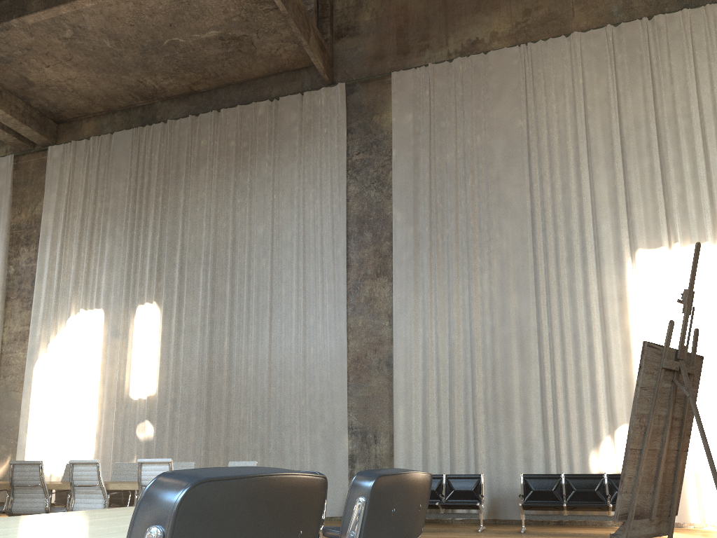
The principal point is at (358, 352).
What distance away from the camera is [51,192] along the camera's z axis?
48.1ft

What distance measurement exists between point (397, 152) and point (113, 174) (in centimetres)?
675

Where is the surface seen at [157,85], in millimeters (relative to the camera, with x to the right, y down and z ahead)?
(-4489, -5954, 13722)

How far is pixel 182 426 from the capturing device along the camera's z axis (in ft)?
40.4

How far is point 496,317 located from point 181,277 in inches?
261

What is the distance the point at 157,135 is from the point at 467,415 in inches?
370

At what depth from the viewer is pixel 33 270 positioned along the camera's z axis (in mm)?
14619

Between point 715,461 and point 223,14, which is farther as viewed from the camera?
point 223,14

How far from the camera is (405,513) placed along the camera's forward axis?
2.16 meters

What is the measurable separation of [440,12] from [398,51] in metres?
1.10

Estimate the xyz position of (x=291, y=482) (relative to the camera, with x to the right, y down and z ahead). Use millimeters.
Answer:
(-134, 260, 1230)

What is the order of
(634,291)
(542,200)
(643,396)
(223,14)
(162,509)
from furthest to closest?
(223,14), (542,200), (634,291), (643,396), (162,509)

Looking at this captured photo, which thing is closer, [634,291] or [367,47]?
[634,291]

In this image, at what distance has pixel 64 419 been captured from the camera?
13.4m

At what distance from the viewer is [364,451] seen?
11.2 m

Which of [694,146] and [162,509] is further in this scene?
[694,146]

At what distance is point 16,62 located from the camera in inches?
510

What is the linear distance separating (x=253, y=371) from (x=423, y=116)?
19.4 feet

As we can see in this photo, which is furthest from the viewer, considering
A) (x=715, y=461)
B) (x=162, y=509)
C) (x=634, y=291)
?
(x=634, y=291)

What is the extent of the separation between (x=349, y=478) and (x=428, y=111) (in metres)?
7.12

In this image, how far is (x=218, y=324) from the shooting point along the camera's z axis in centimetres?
1252

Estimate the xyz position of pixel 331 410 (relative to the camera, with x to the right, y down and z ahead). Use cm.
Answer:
(-50, 108, 1138)

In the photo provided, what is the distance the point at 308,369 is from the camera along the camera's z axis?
11715 millimetres
